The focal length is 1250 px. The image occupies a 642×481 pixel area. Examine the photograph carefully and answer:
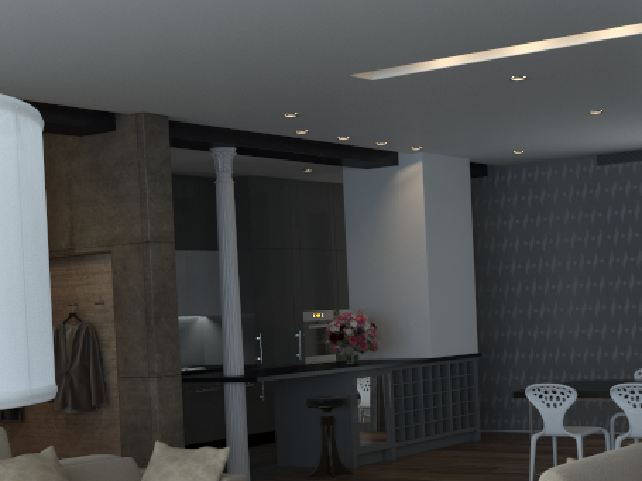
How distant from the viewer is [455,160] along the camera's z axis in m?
13.1

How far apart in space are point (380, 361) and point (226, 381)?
7.16 ft

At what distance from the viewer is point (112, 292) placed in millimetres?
9797

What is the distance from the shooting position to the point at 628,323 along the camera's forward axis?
13.1 metres

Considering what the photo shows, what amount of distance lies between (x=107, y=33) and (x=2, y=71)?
1.20 meters

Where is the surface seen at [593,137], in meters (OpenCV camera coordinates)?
(2.61, -0.98, 11.98)

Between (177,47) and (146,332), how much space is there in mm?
2837

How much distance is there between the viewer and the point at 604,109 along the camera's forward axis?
10.2m

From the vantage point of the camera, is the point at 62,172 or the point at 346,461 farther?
the point at 346,461

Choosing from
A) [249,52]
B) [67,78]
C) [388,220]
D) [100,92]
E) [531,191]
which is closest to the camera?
[249,52]

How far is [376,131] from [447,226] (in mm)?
2198

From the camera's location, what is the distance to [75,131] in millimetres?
9619

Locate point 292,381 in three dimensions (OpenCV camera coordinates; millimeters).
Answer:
(-266, 1334, 11781)

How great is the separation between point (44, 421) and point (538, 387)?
4.02 meters

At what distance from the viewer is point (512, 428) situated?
13903 mm

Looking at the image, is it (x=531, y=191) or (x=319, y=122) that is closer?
(x=319, y=122)

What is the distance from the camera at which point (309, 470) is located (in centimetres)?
1138

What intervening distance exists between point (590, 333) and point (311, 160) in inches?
147

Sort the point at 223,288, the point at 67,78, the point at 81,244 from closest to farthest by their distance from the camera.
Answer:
the point at 67,78 → the point at 81,244 → the point at 223,288

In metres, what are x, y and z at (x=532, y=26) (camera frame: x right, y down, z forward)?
(1.19, -1.20, 7.08)

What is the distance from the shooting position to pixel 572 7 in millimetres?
6677

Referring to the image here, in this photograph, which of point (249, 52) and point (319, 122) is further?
point (319, 122)

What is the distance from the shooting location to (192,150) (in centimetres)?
1171
